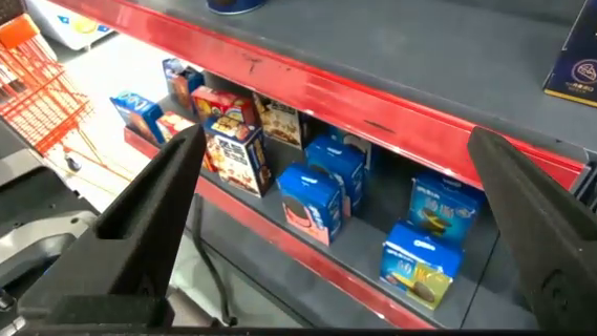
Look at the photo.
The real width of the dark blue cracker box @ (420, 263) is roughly eighty-six millimetres.
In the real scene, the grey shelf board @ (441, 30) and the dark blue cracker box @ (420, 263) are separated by two hundred sixty-nine millimetres, point to point.
